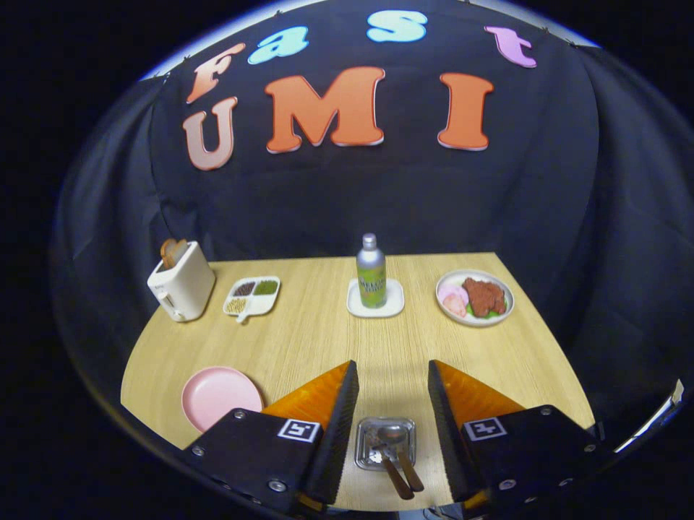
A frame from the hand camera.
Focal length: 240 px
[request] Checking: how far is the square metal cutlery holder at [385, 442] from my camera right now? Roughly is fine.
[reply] 25 cm.
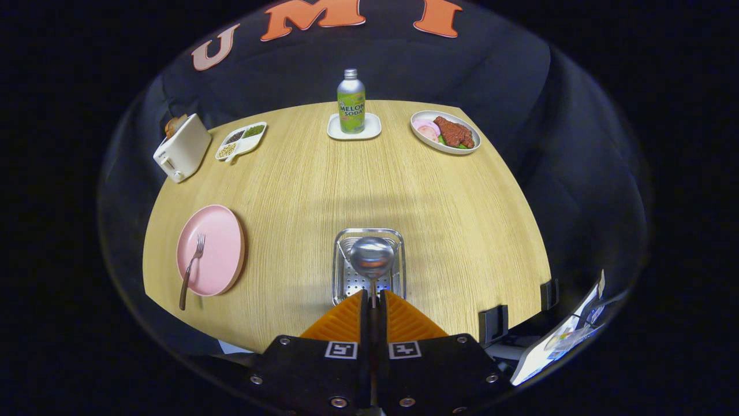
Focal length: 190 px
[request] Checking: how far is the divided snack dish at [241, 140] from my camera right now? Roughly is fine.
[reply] 42 cm.
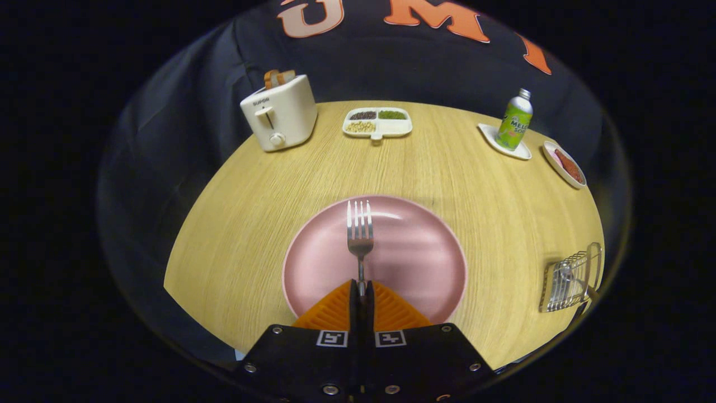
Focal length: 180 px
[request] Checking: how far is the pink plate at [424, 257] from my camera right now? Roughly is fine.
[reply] 21 cm.
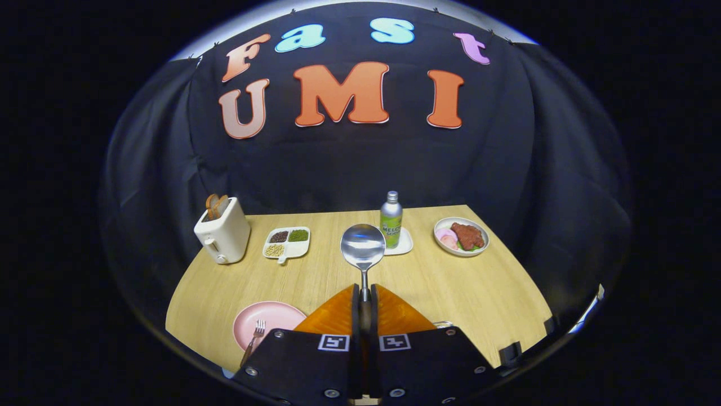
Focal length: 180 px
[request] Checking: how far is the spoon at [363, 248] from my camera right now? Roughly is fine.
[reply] 15 cm.
